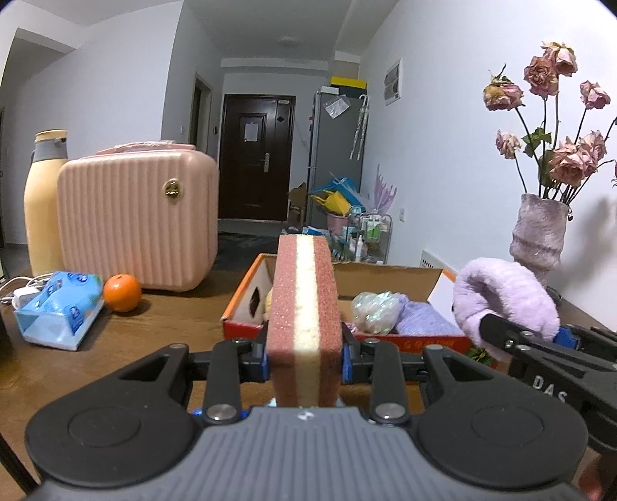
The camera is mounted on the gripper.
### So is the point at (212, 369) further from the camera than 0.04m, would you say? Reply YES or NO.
YES.

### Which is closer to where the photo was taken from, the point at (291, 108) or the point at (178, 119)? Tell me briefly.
The point at (178, 119) is closer to the camera.

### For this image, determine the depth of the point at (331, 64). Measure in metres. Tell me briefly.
I'd say 3.39m.

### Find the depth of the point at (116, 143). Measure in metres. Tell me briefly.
Depth: 2.19m.

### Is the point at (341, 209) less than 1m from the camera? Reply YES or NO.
NO.

